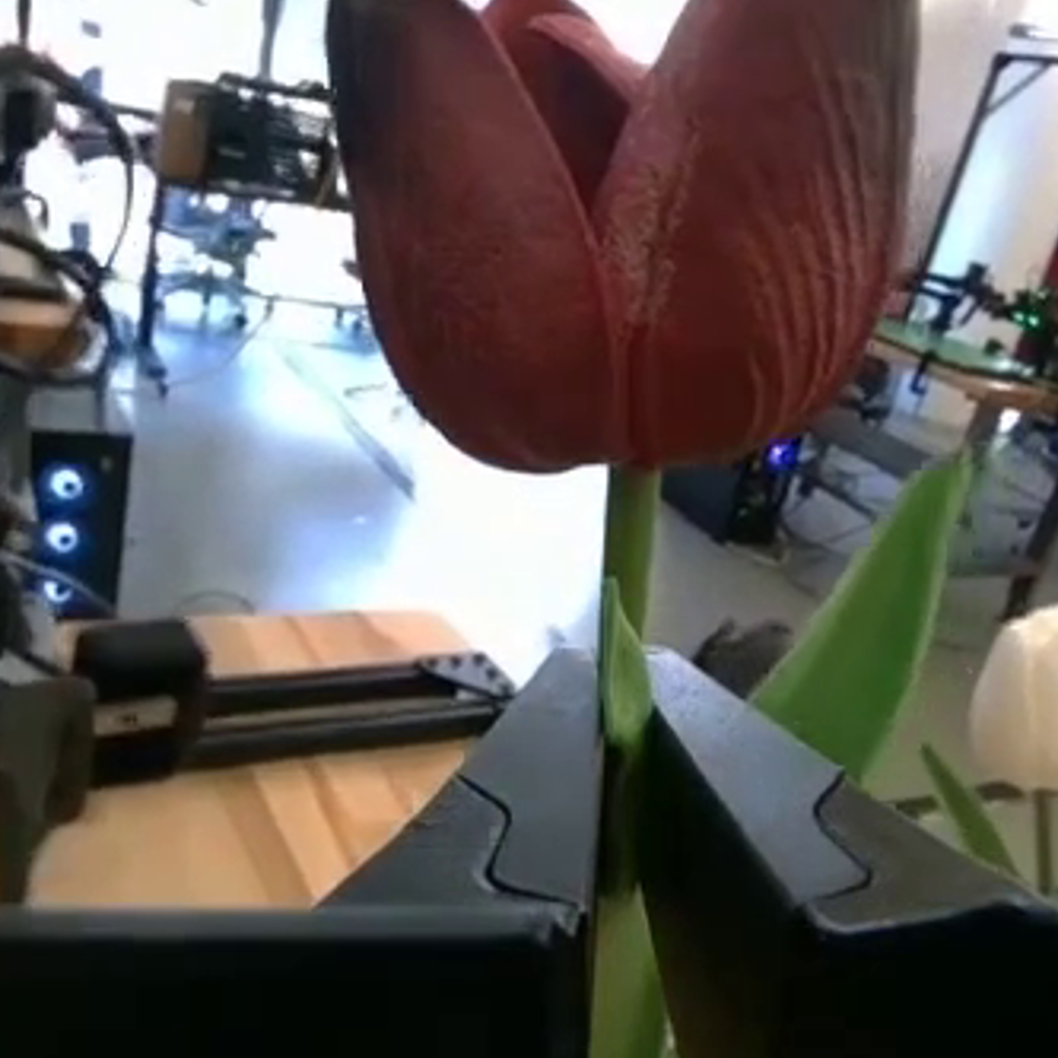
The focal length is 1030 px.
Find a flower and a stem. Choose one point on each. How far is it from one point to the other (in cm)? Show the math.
Flower: pixel (627, 220), depth ≈ 8.7 cm
Stem: pixel (643, 506), depth ≈ 9.8 cm
Offset in the image plane ≈ 2.4 cm
Depth offset = 9.8 - 8.7 = 1.1 cm
Total distance = √(offset in the image plane² + depth offset²) = √(2.4² + 1.1²) = 2.6 cm
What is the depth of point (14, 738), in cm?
29.4
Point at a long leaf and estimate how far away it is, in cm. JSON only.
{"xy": [961, 802], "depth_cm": 30.8}
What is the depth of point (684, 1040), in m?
0.082
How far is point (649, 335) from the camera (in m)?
0.088
